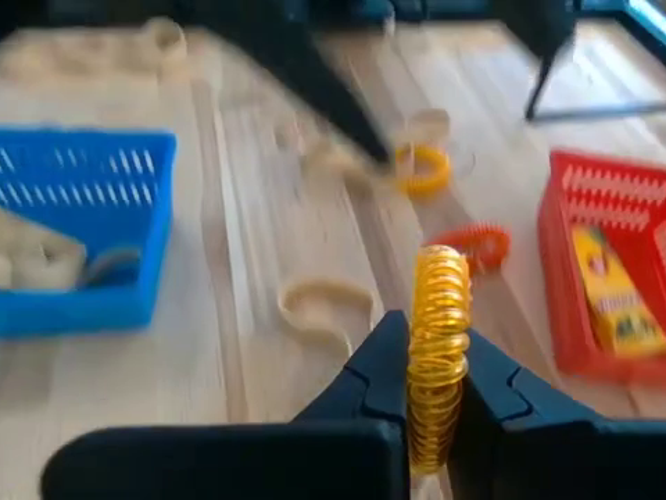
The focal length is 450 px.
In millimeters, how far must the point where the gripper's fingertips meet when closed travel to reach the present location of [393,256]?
199

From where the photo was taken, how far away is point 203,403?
24.4cm

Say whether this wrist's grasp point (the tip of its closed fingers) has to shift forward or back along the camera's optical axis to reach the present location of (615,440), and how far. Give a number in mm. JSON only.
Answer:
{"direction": "back", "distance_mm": 74}

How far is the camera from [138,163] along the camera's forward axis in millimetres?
292

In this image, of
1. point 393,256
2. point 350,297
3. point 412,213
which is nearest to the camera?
point 350,297

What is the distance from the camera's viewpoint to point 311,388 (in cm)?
25.0

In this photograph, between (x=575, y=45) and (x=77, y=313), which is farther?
(x=575, y=45)

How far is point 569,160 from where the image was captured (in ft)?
0.95

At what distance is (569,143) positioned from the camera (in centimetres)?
38.7

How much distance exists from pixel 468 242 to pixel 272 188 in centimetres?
14.7

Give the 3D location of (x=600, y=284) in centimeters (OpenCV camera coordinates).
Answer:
(17.2, 2.2, 27.0)

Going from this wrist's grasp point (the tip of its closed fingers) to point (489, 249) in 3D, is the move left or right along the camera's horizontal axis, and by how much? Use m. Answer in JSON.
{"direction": "right", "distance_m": 0.086}

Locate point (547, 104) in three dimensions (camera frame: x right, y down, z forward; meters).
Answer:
(0.211, -0.143, 0.420)

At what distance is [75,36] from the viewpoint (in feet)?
1.41

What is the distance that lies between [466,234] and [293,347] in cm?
14.0

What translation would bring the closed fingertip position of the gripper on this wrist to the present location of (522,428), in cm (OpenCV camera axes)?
(0.0, 0.4, -5.4)

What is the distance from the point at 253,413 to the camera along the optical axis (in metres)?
0.24

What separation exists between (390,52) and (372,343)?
43.8 cm

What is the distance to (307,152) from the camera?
1.152 feet

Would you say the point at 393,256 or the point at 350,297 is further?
the point at 393,256

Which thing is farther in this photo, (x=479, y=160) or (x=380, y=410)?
(x=479, y=160)

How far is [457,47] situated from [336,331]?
0.36 metres

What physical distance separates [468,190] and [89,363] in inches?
10.83

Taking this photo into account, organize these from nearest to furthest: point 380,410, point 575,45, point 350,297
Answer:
point 380,410 < point 350,297 < point 575,45

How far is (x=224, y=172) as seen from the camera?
1.129 ft

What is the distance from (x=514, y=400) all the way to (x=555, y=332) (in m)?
0.24

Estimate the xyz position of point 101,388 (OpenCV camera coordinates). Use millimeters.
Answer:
(-120, 72, 248)
